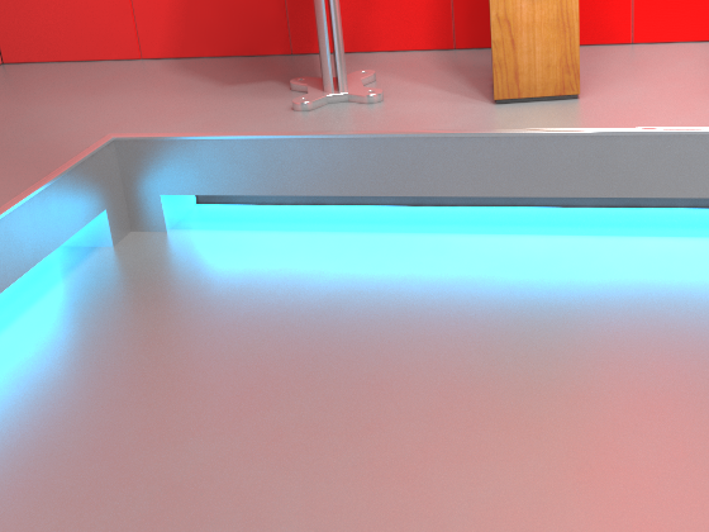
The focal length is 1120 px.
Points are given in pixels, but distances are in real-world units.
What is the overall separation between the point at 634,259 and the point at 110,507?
1.25 meters

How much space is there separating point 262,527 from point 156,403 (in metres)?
0.46

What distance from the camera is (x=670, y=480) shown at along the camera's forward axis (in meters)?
1.68

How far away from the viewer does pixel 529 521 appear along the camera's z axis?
5.33 ft

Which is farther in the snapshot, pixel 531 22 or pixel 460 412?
pixel 531 22

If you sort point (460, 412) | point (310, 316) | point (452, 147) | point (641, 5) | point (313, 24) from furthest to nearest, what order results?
point (313, 24) → point (641, 5) → point (452, 147) → point (310, 316) → point (460, 412)

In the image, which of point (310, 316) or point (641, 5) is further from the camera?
point (641, 5)

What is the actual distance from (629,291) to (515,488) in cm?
71

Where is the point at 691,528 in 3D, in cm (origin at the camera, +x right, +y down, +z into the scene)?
(47, 37, 157)

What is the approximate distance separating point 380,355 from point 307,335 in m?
0.18

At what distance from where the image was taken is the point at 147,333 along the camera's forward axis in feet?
7.58

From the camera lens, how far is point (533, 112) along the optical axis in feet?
8.58

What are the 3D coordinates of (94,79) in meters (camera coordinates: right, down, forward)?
(-0.78, -0.56, 3.35)

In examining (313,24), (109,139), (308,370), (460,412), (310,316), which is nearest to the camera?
(460,412)

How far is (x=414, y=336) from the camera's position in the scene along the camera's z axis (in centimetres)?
219

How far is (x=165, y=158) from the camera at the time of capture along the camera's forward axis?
9.01 ft

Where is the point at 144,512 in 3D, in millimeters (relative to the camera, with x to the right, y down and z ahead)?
(-325, 381, 1737)

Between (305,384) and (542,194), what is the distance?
31.1 inches

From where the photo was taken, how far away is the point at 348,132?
2599 mm

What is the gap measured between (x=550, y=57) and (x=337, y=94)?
1.79ft

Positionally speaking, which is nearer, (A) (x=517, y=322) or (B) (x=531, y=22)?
(A) (x=517, y=322)

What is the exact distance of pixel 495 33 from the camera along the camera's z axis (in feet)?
8.62

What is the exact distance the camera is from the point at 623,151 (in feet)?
7.98
